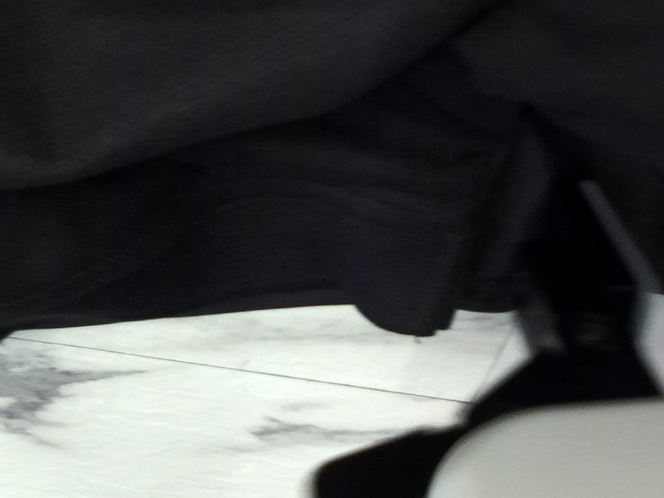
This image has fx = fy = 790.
the point at <556, 157> camera distance	7 inches
depth reading for the point at <390, 131>	7 inches
the point at <640, 101> distance from viewpoint	6 inches
the point at <68, 26> observed depth	5 inches
sensor-to-point at <202, 96> distance	6 inches
range to the point at <198, 490>	12 inches
